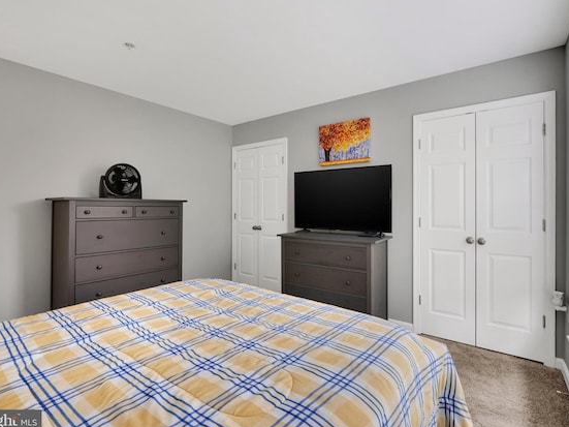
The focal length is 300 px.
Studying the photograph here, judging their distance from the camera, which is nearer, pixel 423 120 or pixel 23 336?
pixel 23 336

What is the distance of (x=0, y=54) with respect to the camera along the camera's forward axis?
2.55m

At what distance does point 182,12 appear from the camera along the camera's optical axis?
6.40ft

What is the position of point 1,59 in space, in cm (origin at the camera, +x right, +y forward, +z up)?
(-233, 261, 127)

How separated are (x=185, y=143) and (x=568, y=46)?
12.6ft

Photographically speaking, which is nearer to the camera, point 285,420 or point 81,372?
point 285,420

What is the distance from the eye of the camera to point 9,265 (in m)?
2.69

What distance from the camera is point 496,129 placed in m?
2.44

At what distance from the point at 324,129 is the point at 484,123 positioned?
63.6 inches

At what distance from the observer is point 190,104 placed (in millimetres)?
3674

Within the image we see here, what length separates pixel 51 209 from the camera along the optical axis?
2895 mm

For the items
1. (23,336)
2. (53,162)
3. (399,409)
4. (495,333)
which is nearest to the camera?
(399,409)

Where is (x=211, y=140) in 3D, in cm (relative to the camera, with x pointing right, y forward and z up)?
(-101, 423, 102)

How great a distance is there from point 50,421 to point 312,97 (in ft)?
10.8

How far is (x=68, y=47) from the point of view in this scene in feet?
7.89

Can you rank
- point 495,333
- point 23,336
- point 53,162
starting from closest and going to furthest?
point 23,336, point 495,333, point 53,162

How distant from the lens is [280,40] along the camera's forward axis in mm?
2244

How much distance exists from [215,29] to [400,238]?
2.40 metres

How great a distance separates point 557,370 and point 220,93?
3.87 meters

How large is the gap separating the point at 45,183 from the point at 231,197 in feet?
7.09

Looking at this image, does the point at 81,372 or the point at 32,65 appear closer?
the point at 81,372

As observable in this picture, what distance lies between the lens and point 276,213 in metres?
3.99

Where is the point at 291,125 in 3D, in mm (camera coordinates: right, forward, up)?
(101, 3826, 1118)
